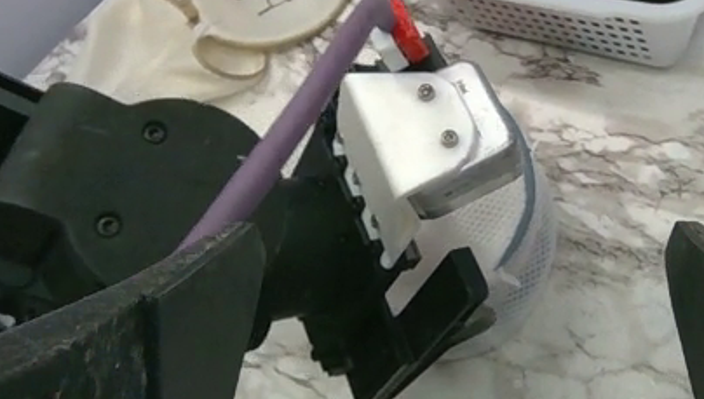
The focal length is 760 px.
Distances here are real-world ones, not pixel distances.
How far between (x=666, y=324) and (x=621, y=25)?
0.201m

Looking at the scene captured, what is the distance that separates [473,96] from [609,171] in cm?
30.1

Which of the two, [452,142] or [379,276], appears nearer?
[452,142]

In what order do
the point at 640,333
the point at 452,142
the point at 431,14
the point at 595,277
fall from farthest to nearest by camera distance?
the point at 431,14
the point at 595,277
the point at 640,333
the point at 452,142

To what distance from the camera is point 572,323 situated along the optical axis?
0.471 m

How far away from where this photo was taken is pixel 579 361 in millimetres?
458

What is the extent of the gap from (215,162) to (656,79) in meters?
0.417

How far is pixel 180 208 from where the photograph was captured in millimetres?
211

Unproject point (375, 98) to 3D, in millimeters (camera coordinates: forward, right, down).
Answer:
(254, 8, -34)

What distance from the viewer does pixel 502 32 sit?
1.952 feet

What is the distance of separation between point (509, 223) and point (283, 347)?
0.960 ft

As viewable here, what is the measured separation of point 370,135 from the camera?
25.2 centimetres

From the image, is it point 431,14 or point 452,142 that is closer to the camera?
point 452,142

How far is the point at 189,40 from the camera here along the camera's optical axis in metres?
0.719

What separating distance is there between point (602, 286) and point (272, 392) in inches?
9.12

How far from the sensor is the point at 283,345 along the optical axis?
55.1 cm

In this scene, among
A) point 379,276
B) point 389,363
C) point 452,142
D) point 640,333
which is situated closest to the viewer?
point 452,142

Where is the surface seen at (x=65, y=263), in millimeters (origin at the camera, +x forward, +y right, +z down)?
(212, -72, 16)

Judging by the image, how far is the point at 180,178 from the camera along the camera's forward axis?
0.213 metres

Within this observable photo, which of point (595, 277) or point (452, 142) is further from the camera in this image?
point (595, 277)

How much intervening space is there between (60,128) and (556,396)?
1.128ft

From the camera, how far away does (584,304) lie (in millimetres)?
474

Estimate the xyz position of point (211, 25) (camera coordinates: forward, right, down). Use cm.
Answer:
(71.5, -12.5, -16.0)
